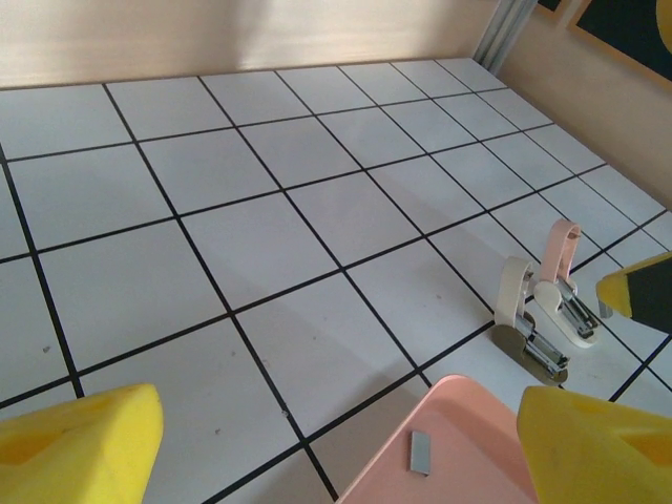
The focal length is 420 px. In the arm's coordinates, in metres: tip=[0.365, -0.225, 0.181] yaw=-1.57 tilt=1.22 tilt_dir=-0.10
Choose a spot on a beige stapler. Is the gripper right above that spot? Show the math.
Beige stapler: at (525, 327)
Where the gripper would land: below the picture
Offset right in the picture ≈ 0.191 m
Offset up in the picture ≈ 0.140 m
Picture right, in the arm's axes = (cos(yaw), sin(yaw)) = (cos(-1.57), sin(-1.57)) = (0.001, -1.000)
Picture up, in the arm's axes = (-sin(yaw), cos(yaw)) = (1.000, 0.001)
Move = offset right × picture right + offset up × picture up = 0.191 × (0.001, -1.000) + 0.140 × (1.000, 0.001) = (0.140, -0.191) m
Goal = tip + move = (0.365, -0.225) + (0.140, -0.191) = (0.505, -0.416) m
Length of the move = √(0.140² + (-0.191)²) = 0.237 m
Lined up (within 0.02 m)? 0.237 ≥ 0.02, so no
